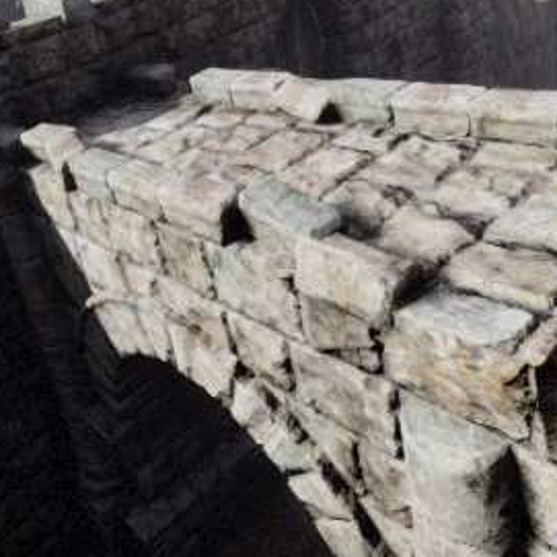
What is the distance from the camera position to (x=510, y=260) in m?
3.36

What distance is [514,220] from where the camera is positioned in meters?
3.63

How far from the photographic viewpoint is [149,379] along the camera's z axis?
267 inches

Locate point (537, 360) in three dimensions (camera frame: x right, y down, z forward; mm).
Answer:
(938, 272, 2807)

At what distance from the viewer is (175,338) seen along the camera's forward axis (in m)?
4.87

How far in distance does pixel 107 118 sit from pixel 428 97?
3272 millimetres

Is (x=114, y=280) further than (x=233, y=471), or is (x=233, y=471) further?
(x=233, y=471)

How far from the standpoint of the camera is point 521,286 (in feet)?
10.4

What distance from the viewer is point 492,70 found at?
13.2 metres

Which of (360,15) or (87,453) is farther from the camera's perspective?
(360,15)

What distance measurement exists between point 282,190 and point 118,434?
3.90 m

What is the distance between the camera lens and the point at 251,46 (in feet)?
27.5

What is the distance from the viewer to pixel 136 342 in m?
5.44

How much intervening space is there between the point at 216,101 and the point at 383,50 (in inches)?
225

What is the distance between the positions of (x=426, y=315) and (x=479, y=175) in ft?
4.42

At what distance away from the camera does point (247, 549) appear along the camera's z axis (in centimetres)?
808

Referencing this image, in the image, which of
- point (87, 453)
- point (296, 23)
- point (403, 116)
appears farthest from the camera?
point (296, 23)

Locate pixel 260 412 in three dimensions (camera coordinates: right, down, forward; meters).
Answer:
(-0.15, 0.82, 4.51)

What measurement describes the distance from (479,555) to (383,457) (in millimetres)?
630

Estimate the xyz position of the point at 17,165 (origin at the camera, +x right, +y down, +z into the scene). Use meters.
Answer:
(-2.37, -1.01, 5.62)

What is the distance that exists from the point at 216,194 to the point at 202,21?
4597 millimetres

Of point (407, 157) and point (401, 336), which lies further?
point (407, 157)

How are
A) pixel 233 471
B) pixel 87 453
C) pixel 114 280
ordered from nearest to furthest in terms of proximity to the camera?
pixel 114 280 → pixel 87 453 → pixel 233 471
